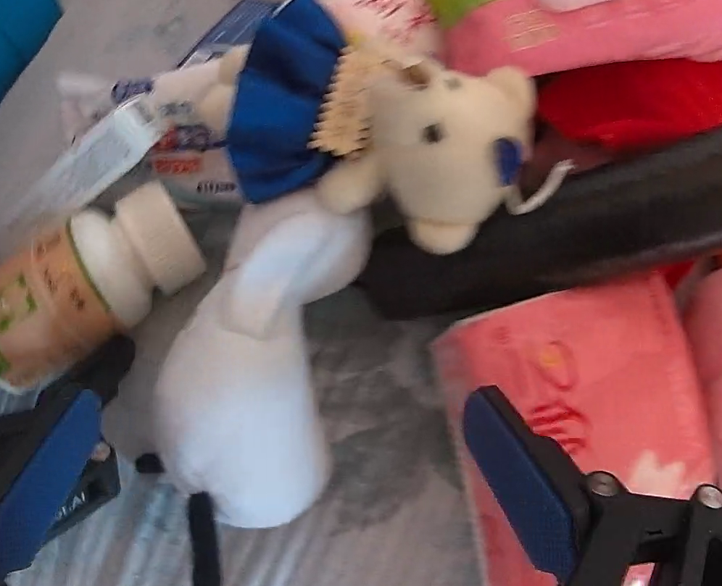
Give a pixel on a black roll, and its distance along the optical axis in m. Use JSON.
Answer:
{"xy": [580, 227], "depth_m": 0.106}

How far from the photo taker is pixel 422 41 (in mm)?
133

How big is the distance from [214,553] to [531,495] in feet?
0.237

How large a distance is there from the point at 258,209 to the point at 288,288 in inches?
1.05

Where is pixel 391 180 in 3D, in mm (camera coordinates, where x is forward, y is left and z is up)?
(112, -8, 28)

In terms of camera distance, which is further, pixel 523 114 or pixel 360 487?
pixel 360 487

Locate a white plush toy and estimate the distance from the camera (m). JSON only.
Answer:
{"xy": [246, 401], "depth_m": 0.105}

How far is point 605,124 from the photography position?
10.8cm

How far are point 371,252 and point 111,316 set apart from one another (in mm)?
85

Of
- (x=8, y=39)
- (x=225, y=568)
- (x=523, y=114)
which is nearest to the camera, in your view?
(x=523, y=114)

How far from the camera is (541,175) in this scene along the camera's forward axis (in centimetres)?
11.3

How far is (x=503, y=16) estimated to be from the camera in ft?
0.369

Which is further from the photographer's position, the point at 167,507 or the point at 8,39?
the point at 8,39

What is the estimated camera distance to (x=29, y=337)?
11.3cm

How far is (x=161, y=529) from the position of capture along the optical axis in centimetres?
14.2

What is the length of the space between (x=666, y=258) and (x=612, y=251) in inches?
0.66

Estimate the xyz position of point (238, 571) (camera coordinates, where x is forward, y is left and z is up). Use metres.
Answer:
(0.139, 0.040, -0.106)

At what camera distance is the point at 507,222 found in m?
0.115

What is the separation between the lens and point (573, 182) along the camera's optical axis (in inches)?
4.20
